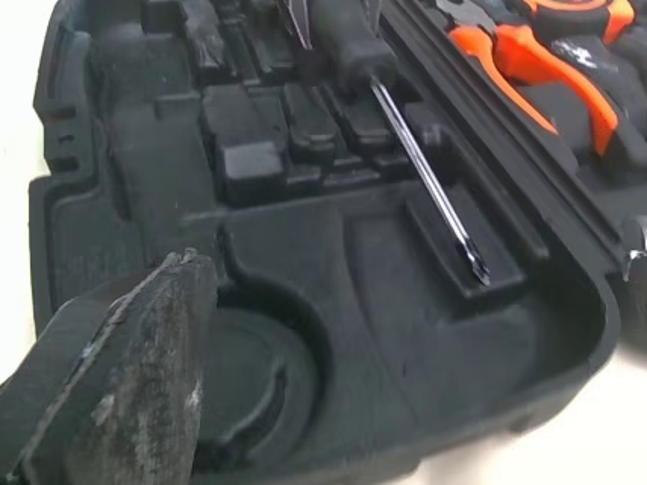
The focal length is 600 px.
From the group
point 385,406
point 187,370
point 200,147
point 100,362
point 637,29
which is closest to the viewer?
point 100,362

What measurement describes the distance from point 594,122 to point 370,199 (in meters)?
0.103

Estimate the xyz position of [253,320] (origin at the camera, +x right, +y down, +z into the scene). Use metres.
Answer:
(-0.018, 0.021, 0.164)

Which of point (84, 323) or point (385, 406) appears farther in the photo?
point (385, 406)

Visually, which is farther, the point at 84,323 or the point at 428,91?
the point at 428,91

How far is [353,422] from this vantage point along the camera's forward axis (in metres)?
0.140

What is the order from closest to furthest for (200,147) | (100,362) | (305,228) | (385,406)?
(100,362) < (385,406) < (305,228) < (200,147)

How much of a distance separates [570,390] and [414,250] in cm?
6.1

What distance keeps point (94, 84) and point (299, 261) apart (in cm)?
12.6

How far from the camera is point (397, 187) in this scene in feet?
0.660

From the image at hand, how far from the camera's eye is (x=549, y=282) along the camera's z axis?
0.170m

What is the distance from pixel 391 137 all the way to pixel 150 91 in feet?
0.344

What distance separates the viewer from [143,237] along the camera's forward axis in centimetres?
18.7

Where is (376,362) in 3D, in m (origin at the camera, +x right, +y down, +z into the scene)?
(0.014, 0.031, 0.155)

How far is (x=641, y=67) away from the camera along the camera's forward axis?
24.7 cm

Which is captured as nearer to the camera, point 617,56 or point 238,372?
point 238,372

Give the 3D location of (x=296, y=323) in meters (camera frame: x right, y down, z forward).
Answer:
(-0.007, 0.022, 0.163)

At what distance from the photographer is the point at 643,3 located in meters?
0.290

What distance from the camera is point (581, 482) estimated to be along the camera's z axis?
149 millimetres

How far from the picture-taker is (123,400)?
0.067 m

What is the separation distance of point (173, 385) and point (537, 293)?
122 millimetres

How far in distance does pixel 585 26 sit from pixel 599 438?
0.206 metres

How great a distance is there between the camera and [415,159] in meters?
0.205
